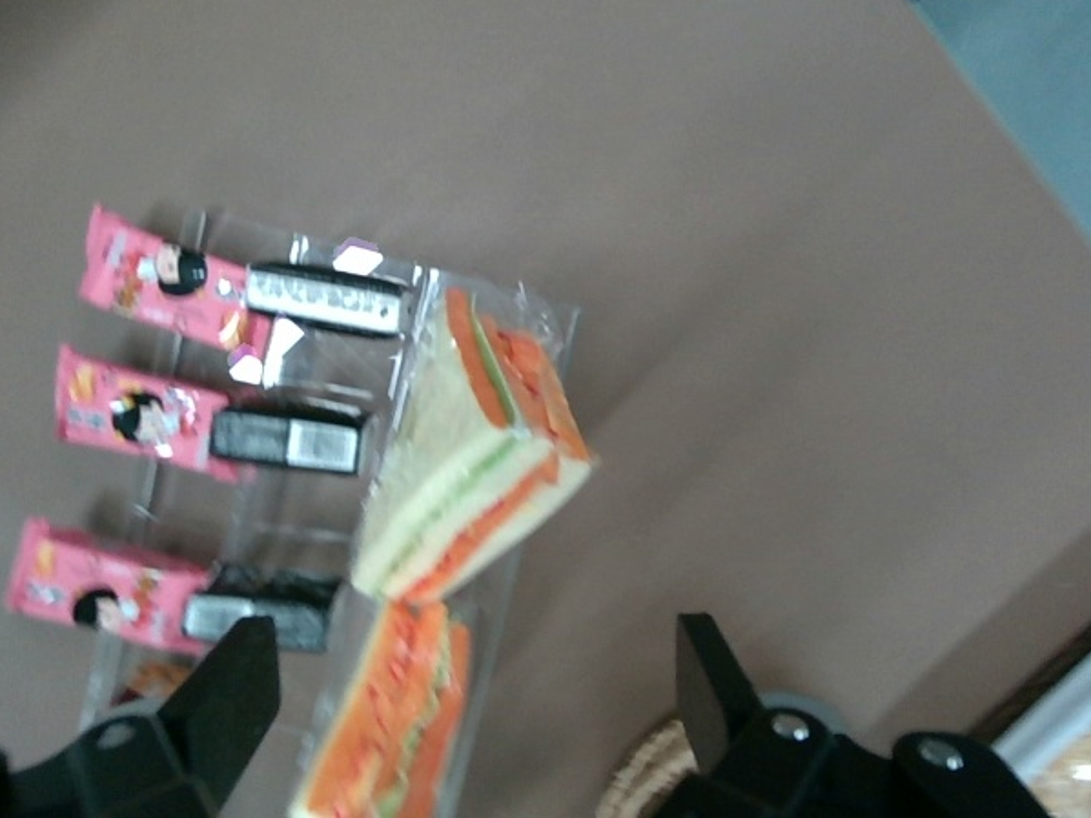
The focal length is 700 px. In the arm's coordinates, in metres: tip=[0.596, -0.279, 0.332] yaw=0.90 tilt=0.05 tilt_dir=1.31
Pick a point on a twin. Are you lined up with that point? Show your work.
Twin: pixel (483, 445)
Where the gripper would land: (490, 495)
Gap right in the picture: about -0.001 m
Gap up in the picture: about 0.022 m
Picture right, in the arm's axes = (cos(yaw), sin(yaw)) = (cos(0.90), sin(0.90)) = (0.622, 0.783)
Picture up, in the arm's axes = (-sin(yaw), cos(yaw)) = (-0.783, 0.622)
Move = gap right * picture right + gap up * picture up = -0.001 * (0.622, 0.783) + 0.022 * (-0.783, 0.622) = (-0.018, 0.013) m
Target = tip + move = (0.596, -0.279) + (-0.018, 0.013) = (0.578, -0.266) m
Length of the move = sqrt((-0.018)^2 + 0.013^2) = 0.022 m
Lined up (within 0.02 m)? 0.022 >= 0.02, so no
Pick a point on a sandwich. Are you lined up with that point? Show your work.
Sandwich: pixel (394, 709)
Where the gripper would land: (490, 495)
Gap right in the picture: about -0.043 m
Gap up in the picture: about -0.098 m
Picture right, in the arm's axes = (cos(yaw), sin(yaw)) = (cos(0.90), sin(0.90)) = (0.622, 0.783)
Picture up, in the arm's axes = (-sin(yaw), cos(yaw)) = (-0.783, 0.622)
Move = gap right * picture right + gap up * picture up = -0.043 * (0.622, 0.783) + (-0.098) * (-0.783, 0.622) = (0.050, -0.095) m
Target = tip + move = (0.596, -0.279) + (0.050, -0.095) = (0.646, -0.374) m
Length of the move = sqrt(0.050^2 + (-0.095)^2) = 0.107 m
Lined up (within 0.02 m)? 0.107 >= 0.02, so no
